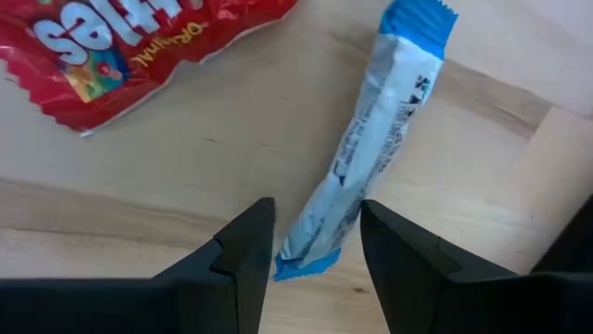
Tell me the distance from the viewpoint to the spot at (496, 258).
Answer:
13.6 centimetres
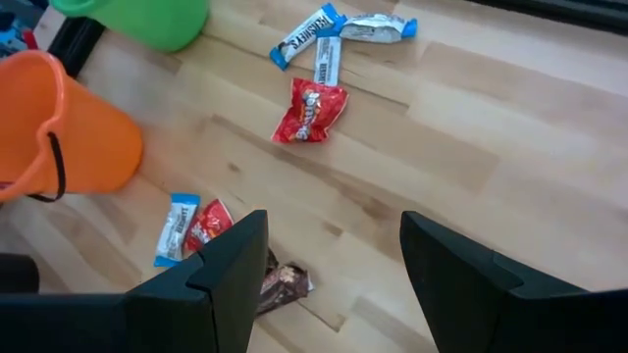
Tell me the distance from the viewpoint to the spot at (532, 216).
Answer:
27.1 centimetres
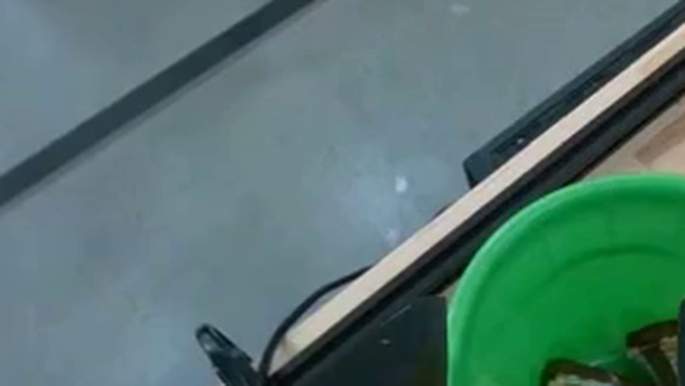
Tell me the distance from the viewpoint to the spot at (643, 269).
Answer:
35.7 centimetres
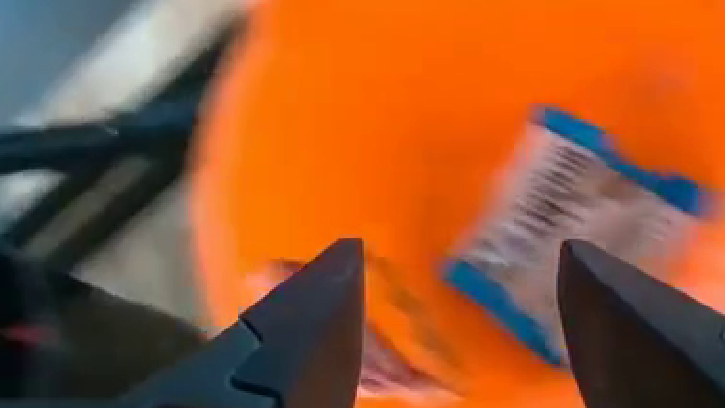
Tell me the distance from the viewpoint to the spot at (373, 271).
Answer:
25.9 centimetres
